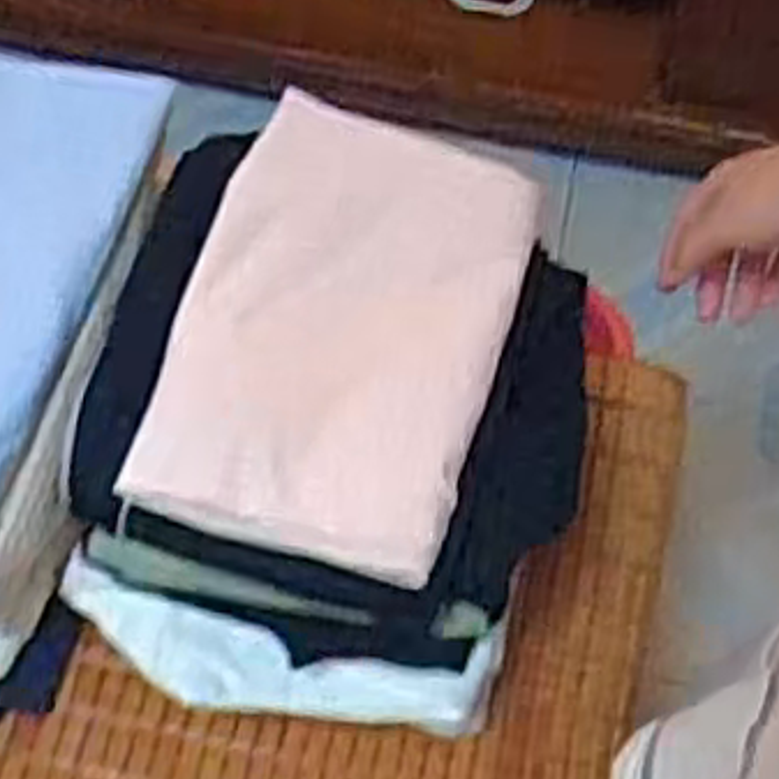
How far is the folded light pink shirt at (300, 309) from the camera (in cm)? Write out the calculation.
Opposite edges: (408, 127), (268, 549)
Physical size ≈ 22.0 cm
Size in pixels = √((408 − 268)² + (549 − 127)²) = 445 px
Focal length ≈ 1500 px
Depth = focal length × physical size / size in pixels = 1500 × 22.0 / 445 = 74.2 cm
